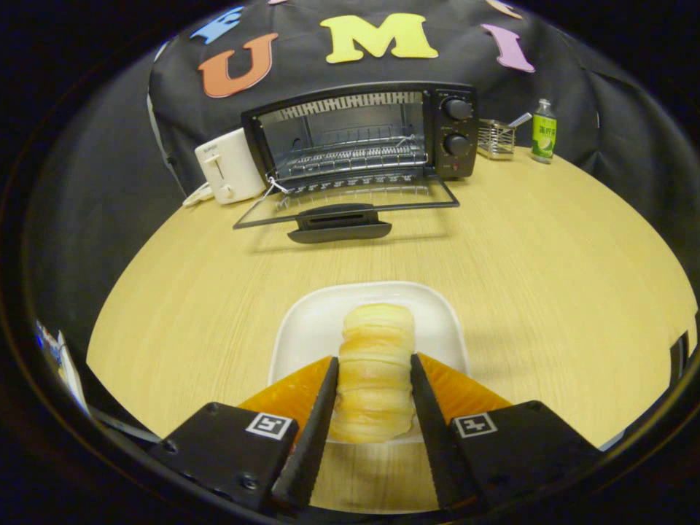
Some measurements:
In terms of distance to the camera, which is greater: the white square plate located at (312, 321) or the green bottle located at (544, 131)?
Of the pair the white square plate located at (312, 321) and the green bottle located at (544, 131), the one farther out is the green bottle.
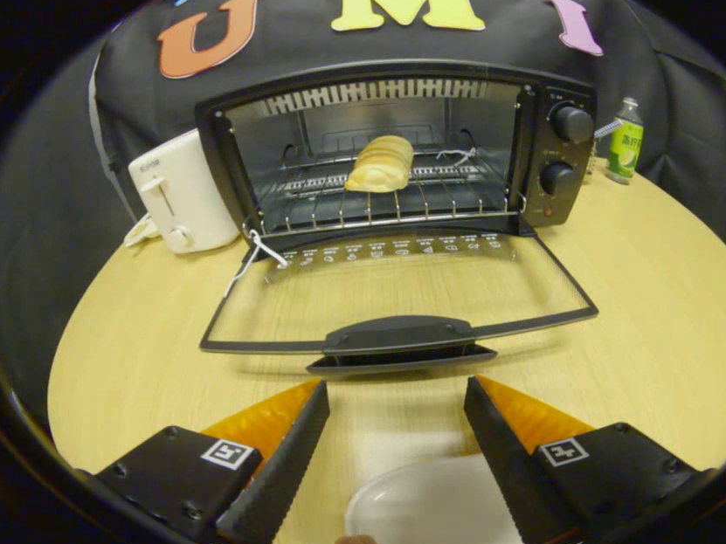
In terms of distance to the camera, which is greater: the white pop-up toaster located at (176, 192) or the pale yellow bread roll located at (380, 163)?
Of the pair the white pop-up toaster located at (176, 192) and the pale yellow bread roll located at (380, 163), the one farther out is the white pop-up toaster.
